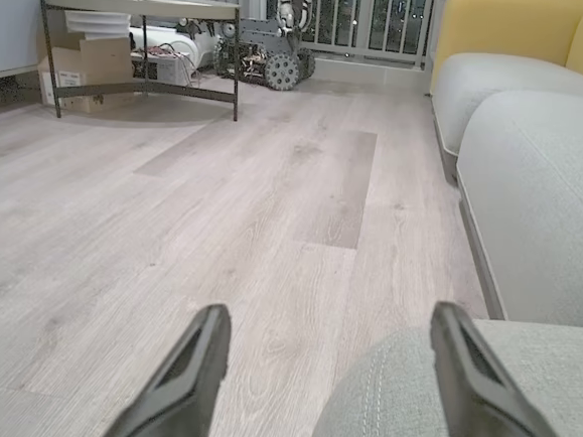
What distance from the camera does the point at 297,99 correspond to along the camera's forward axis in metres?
2.84

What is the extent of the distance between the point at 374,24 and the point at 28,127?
2.55m

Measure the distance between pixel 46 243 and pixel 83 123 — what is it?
105.1 cm

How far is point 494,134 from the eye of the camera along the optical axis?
1159 mm

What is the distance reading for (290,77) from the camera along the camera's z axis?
3.12 meters

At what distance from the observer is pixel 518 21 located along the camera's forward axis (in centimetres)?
244.1

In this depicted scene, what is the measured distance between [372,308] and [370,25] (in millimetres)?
3145

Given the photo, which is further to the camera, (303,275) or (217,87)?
(217,87)

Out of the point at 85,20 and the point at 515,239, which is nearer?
the point at 515,239

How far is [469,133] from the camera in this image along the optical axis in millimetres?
1436

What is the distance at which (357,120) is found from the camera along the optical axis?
2.47 m

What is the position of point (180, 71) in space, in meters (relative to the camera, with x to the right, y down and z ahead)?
(-0.590, -0.790, 2.809)

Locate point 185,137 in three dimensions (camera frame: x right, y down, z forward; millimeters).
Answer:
(-401, -310, 1991)

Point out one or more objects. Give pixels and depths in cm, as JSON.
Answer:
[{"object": "low table", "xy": [141, 8], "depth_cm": 193.1}]

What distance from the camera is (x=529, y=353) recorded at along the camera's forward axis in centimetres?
31.9

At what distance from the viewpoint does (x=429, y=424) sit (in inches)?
10.67

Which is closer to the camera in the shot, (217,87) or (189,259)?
(189,259)

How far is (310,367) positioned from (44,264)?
614 mm
